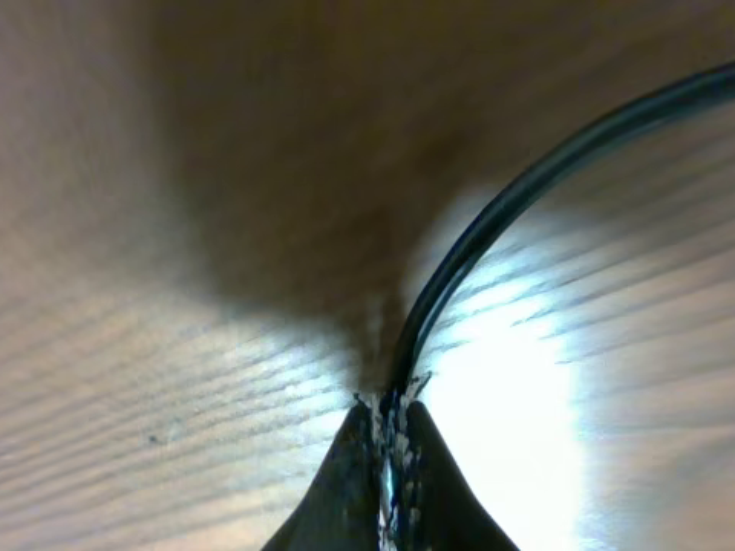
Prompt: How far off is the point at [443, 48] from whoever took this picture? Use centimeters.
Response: approx. 7.5 centimeters

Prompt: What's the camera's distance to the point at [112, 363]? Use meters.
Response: approx. 0.108 meters

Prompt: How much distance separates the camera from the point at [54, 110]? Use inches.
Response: approx. 3.3 inches

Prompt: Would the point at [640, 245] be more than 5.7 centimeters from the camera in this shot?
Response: yes

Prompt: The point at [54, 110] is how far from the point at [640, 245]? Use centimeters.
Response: approx. 10.4 centimeters

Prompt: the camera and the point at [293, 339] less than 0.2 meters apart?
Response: yes

